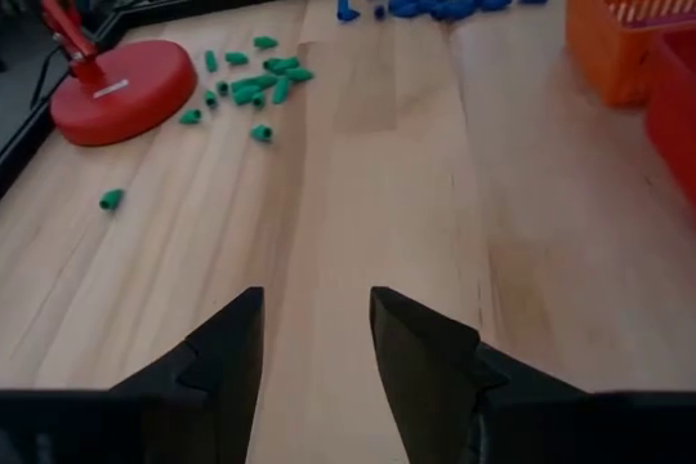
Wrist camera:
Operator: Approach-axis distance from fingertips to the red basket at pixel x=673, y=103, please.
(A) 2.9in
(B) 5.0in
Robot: B
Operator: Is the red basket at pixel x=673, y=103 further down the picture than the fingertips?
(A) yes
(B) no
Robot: B
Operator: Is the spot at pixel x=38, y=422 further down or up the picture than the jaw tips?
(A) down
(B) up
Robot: A
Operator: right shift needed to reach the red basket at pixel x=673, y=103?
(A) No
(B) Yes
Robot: B
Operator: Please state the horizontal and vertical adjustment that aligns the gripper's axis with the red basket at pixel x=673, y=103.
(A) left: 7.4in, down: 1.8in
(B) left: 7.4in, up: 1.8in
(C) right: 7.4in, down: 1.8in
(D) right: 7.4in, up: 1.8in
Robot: D
